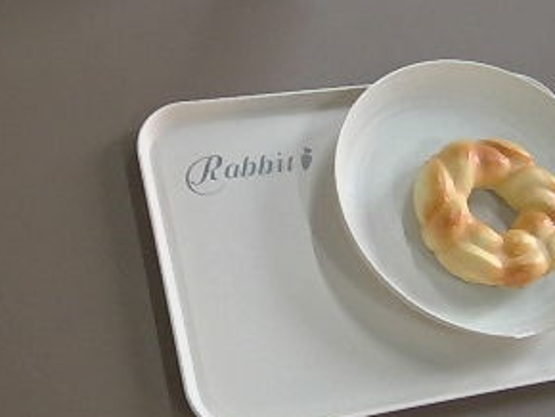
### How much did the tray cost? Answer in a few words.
Can't tell from the photo.

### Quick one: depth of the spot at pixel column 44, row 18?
About 58.8 cm

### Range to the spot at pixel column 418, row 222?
About 57.5 cm

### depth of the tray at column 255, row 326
About 52.0 cm

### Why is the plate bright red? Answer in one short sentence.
The plate isn't red; it is white.

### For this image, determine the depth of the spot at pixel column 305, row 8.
About 64.4 cm

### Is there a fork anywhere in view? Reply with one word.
No

